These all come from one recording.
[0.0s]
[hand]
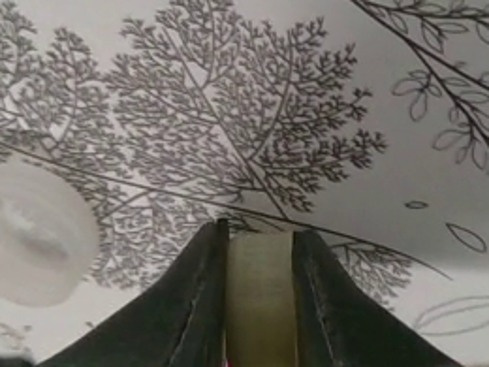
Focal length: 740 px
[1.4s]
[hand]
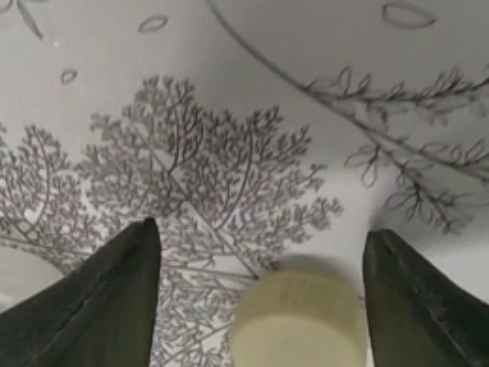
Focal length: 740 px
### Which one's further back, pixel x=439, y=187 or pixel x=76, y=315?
In terms of distance to the camera, between pixel x=439, y=187 and pixel x=76, y=315 the larger belongs to pixel x=439, y=187.

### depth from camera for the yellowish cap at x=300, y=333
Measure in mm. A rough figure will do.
The estimated depth of the yellowish cap at x=300, y=333 from the camera is 156 millimeters.

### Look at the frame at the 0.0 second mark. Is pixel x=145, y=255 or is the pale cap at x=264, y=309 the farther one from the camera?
Between pixel x=145, y=255 and the pale cap at x=264, y=309, the more distant from the lens is pixel x=145, y=255.

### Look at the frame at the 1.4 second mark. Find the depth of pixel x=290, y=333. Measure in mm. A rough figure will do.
The z-distance from the camera to pixel x=290, y=333 is 157 millimeters.

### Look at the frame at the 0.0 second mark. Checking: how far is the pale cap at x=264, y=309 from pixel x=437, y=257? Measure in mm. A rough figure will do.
From the pale cap at x=264, y=309 to pixel x=437, y=257 it is 35 millimeters.

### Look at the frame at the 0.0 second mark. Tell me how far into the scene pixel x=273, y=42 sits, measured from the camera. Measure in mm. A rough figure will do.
Seen from the camera, pixel x=273, y=42 lies at a depth of 126 millimeters.

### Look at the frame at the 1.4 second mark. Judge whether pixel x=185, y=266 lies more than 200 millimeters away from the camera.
no

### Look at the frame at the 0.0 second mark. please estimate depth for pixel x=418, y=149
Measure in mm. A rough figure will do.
From where the picture was taken, pixel x=418, y=149 is about 129 millimeters away.

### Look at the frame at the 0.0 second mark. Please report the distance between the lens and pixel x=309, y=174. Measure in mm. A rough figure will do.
By my estimate, pixel x=309, y=174 is 140 millimeters from the camera.

